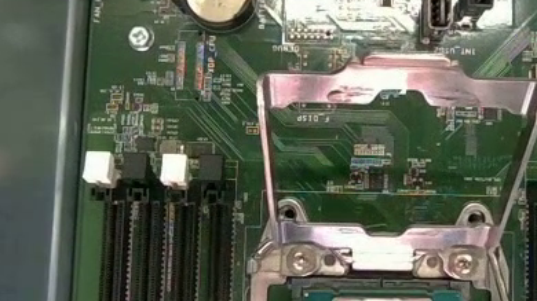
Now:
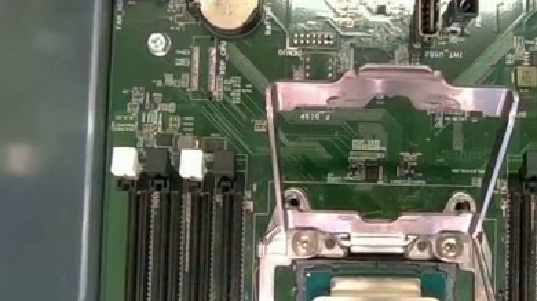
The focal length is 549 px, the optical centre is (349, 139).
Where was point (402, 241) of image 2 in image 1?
[410, 257]
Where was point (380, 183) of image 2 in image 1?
[386, 193]
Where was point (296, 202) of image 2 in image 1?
[292, 214]
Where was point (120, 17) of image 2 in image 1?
[98, 9]
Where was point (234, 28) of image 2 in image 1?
[224, 21]
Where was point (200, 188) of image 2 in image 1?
[184, 198]
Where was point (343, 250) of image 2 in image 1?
[344, 267]
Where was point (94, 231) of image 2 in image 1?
[65, 246]
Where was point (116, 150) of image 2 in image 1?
[89, 154]
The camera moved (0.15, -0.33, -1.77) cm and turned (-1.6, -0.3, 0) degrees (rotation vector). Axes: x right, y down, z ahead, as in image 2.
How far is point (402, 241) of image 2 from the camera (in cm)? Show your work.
Match in image 1: (410, 257)
Lens distortion: small
With the camera's turn undone = (410, 257) rotated by (1.6, 0.3, 0) degrees = (413, 241)
Parallax in x = 413 - 402 = 11 px
Pixels from centre = 413 - 349 = 64 px
Depth = (focal length * move right - pixels from centre * move ahead) / parallax = (549 * 0.15 - 64 * (-1.77)) / 11 = (82.35 - (-113.28)) / 11 = 195.63 / 11 = 17.8 cm
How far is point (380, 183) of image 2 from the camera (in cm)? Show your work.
Match in image 1: (386, 193)
Lens distortion: small
With the camera's turn undone = (386, 193) rotated by (1.6, 0.3, 0) degrees = (389, 178)
Parallax in x = 389 - 380 = 9 px, too small to triangulate
Depth ~ 18.1 cm
